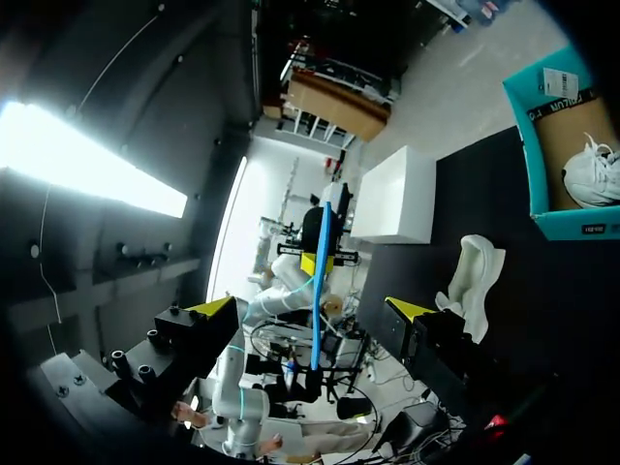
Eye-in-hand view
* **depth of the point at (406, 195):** 0.6 m
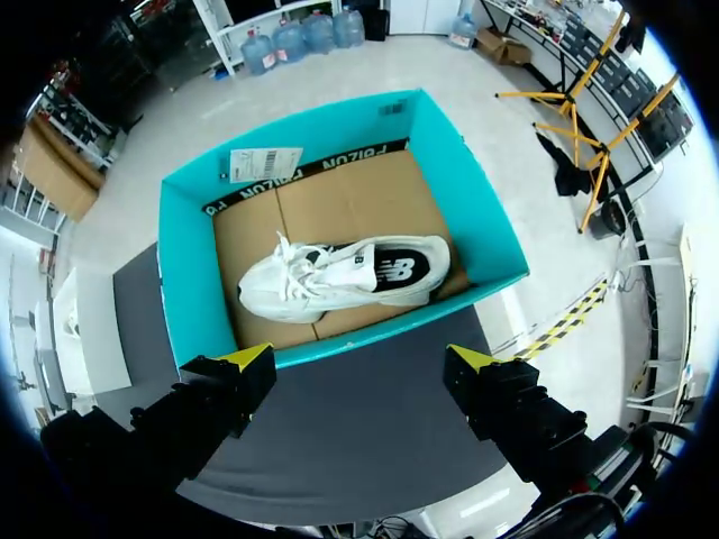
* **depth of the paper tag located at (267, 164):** 0.3 m
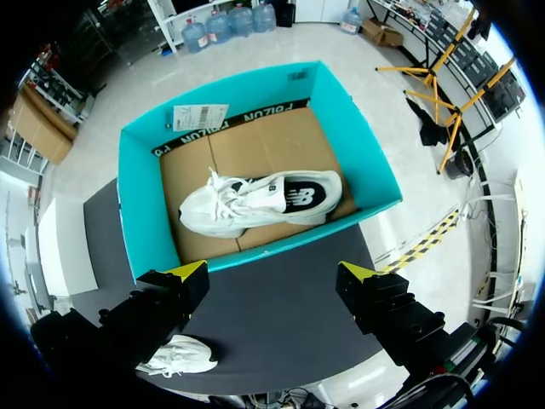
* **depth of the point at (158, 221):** 0.3 m
